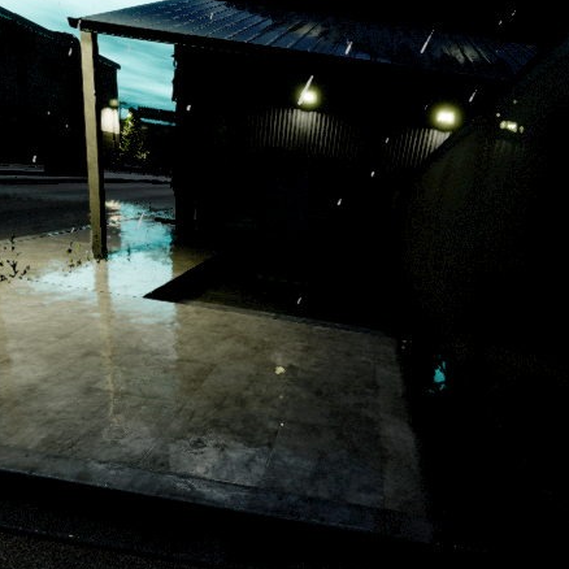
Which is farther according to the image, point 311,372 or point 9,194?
point 9,194

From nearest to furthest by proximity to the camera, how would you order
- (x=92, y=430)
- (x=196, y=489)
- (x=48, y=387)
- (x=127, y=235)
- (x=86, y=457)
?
(x=196, y=489) → (x=86, y=457) → (x=92, y=430) → (x=48, y=387) → (x=127, y=235)

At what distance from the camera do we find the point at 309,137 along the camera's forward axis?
16.1m

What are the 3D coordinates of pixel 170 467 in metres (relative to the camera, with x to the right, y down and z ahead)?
(-1.14, 1.87, 4.17)

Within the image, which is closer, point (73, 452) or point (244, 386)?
point (73, 452)

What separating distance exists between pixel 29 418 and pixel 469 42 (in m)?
15.1

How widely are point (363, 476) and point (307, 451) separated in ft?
2.30

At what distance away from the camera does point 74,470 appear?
13.1 ft

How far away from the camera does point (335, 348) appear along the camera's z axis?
300 inches

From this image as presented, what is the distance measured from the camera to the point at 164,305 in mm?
8941

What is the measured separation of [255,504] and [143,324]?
4.90 meters

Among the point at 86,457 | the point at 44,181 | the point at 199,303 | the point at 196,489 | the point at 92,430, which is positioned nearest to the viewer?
the point at 196,489

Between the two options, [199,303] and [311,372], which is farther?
[199,303]

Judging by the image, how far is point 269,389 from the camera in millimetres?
5906

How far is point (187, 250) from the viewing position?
14712 mm

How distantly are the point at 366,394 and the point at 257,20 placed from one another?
38.2ft

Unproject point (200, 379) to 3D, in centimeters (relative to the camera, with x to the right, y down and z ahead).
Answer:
(-118, 140, 599)

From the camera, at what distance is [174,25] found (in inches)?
438

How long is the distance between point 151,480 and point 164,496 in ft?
0.87

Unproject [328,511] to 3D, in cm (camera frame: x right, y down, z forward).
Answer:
(41, 214, 367)

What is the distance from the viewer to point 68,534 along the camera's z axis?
11.6 ft

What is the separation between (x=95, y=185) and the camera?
11.6m

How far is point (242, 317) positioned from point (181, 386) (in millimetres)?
3110
